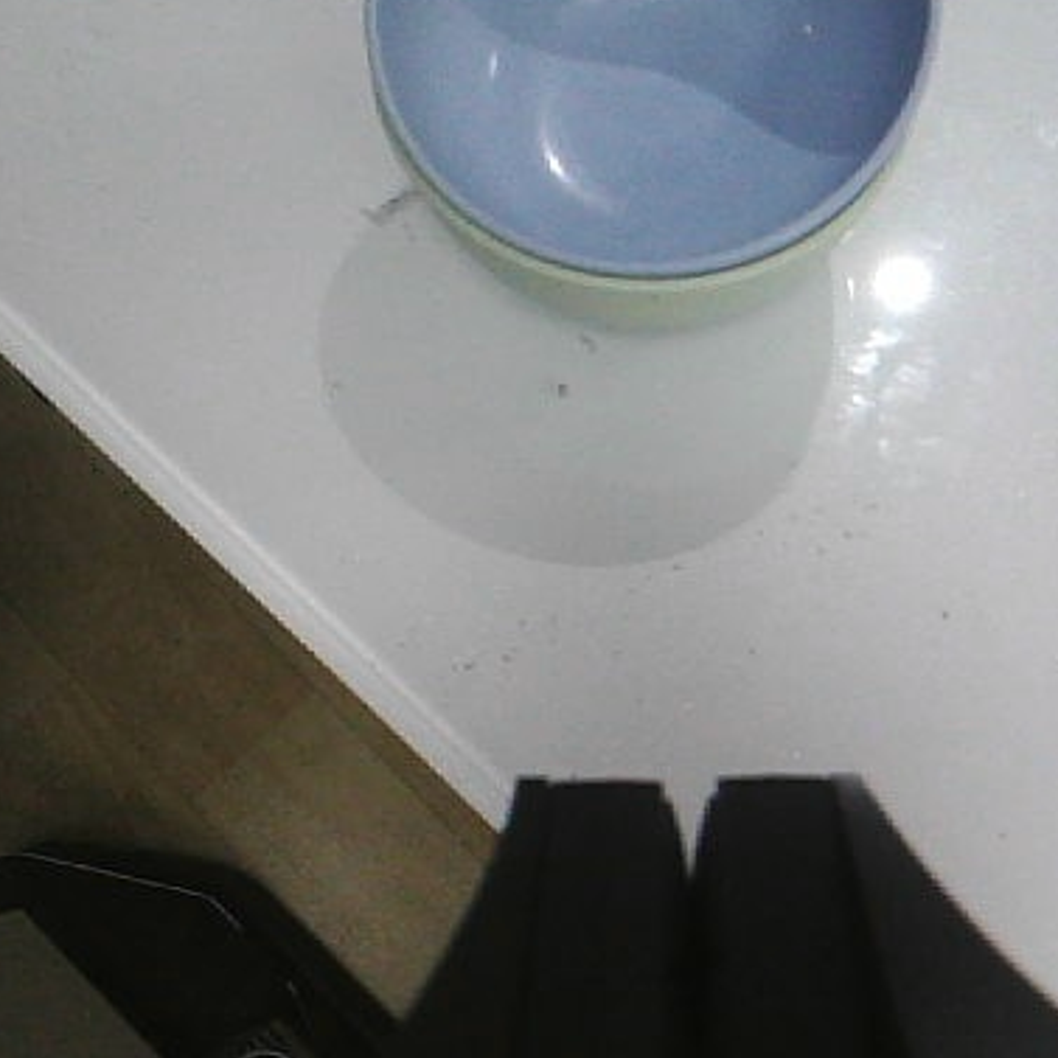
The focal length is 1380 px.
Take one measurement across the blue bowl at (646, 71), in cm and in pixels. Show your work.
True size ≈ 12.8 cm
Opposite edges: (374, 74), (919, 74)
Size in pixels = 919 − 374 = 545 px
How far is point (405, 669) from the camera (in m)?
0.34
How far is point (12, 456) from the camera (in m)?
1.18
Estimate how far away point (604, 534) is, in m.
0.36
